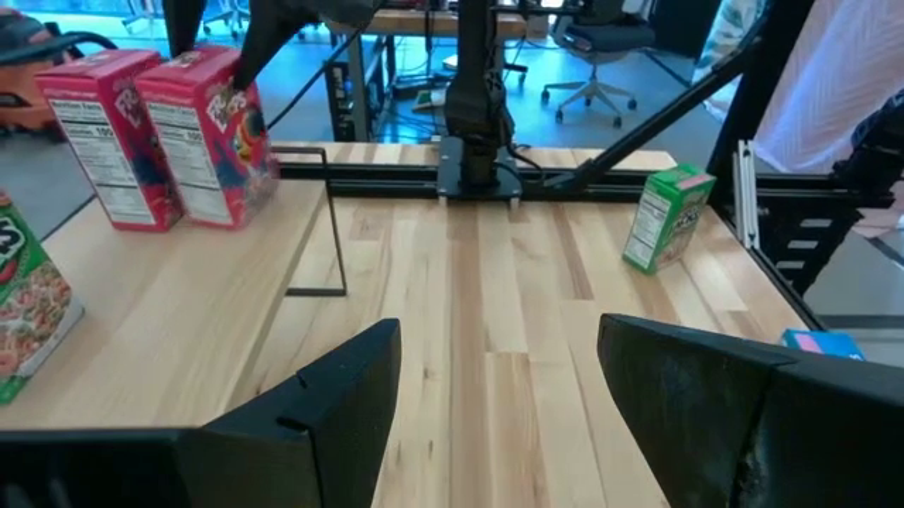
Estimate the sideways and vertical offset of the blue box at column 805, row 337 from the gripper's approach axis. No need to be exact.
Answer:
25 centimeters to the right and 11 centimeters down.
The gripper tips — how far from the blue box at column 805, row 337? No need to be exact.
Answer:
Approximately 34 centimeters.
